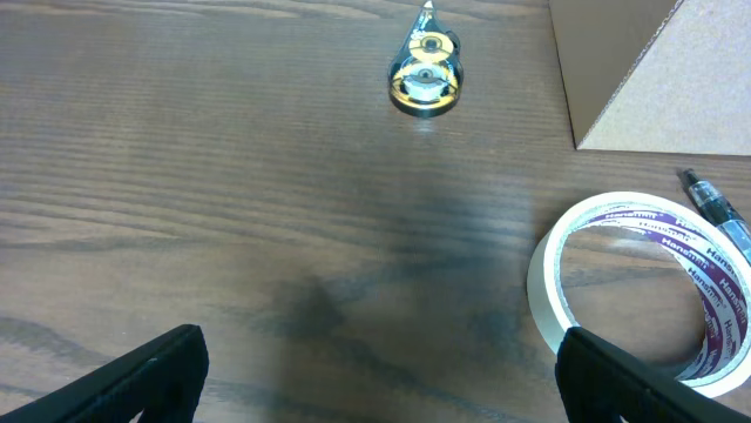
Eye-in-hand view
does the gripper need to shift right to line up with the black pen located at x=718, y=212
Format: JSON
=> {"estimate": true}
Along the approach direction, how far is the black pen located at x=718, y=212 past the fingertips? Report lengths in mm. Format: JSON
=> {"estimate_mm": 104}
